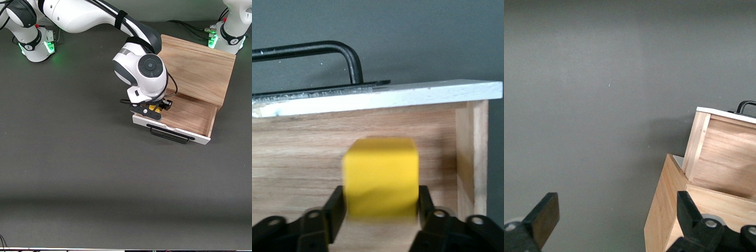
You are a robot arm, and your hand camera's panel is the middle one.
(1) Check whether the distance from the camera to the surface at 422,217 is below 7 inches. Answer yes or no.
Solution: Yes
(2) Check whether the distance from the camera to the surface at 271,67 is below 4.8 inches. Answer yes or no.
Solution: No
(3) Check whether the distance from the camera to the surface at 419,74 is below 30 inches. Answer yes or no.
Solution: Yes
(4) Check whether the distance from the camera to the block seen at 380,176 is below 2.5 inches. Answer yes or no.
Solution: No
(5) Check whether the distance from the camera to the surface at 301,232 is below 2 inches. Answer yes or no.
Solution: No
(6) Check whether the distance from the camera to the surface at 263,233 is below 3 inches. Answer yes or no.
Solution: No
